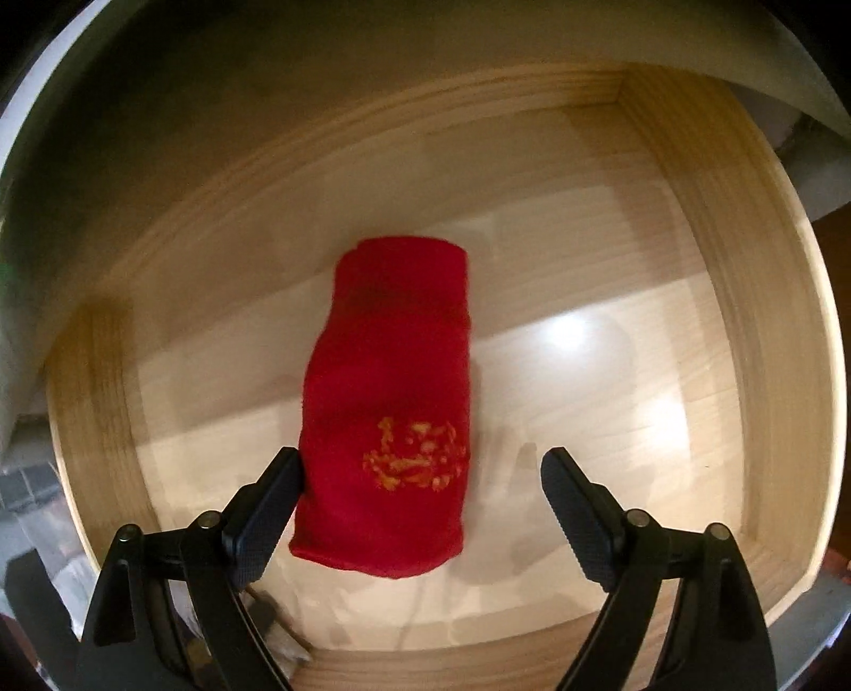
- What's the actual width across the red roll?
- 6.1 cm
